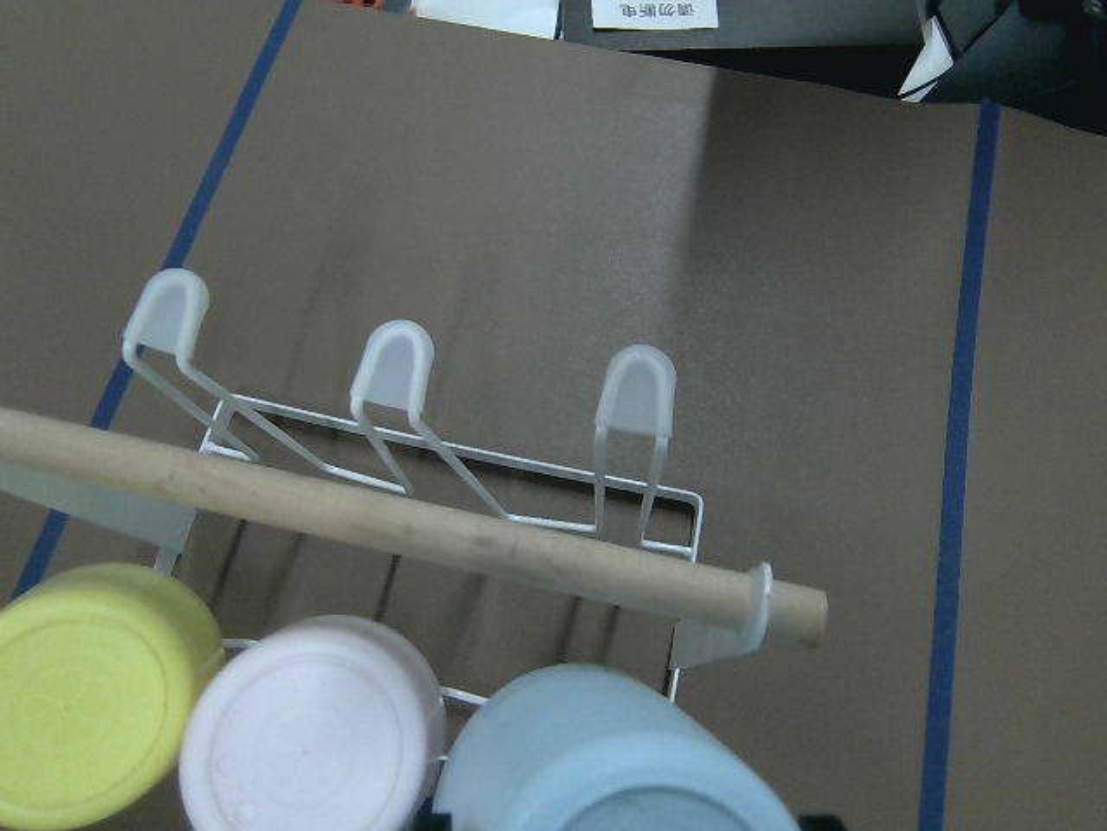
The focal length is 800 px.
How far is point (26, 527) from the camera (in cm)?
36.7
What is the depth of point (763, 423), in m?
0.381
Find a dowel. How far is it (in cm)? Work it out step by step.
Location: (433, 530)
Edge pixels: (366, 547), (378, 492)
Size in pixels = sqrt((378 - 366)^2 + (547 - 492)^2) = 56 px
Physical size ≈ 1.3 cm
Distance from the camera = focal length * physical size / size in pixels = 800 * 1.3 / 56 = 18.6 cm
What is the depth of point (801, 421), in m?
0.381
